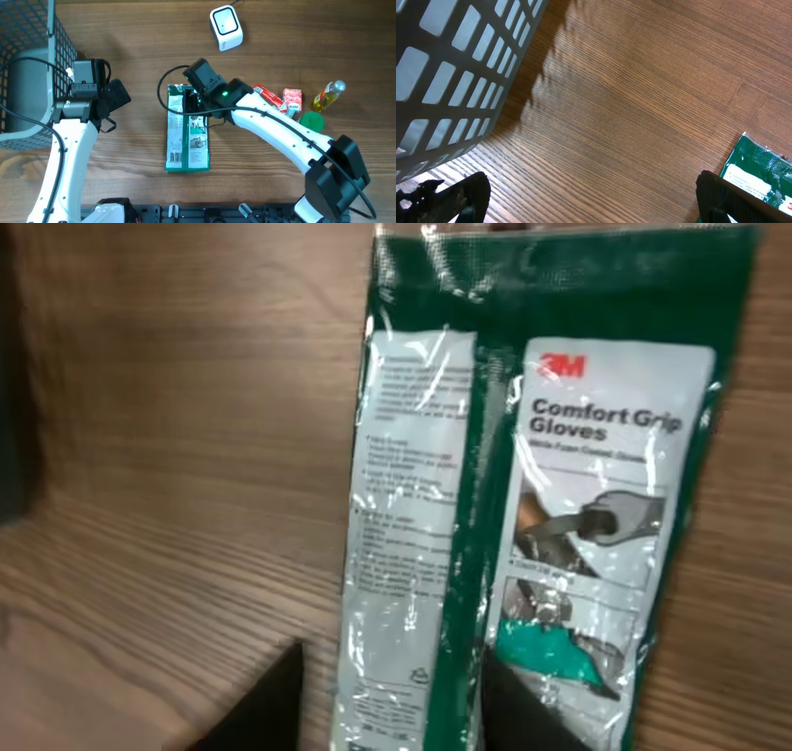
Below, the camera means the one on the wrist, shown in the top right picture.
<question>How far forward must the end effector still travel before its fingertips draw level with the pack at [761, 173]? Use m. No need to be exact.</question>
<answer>0.13 meters</answer>
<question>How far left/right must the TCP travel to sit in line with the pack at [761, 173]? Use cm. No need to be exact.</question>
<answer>Right: 22 centimeters</answer>
